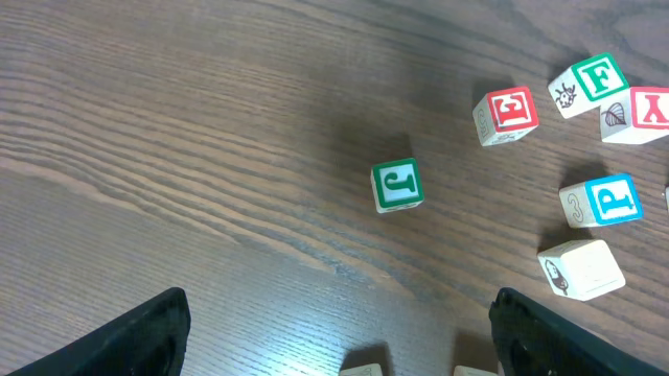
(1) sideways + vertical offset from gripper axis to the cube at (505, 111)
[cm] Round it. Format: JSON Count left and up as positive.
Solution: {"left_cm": -12, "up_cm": 2}
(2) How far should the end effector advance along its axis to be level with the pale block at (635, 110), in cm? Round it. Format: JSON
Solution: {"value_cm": 16}
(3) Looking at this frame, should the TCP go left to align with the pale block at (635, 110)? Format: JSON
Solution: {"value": false}
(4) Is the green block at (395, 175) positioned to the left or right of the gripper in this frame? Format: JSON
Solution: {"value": "right"}
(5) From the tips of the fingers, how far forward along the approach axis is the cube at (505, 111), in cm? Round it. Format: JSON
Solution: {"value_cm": 16}
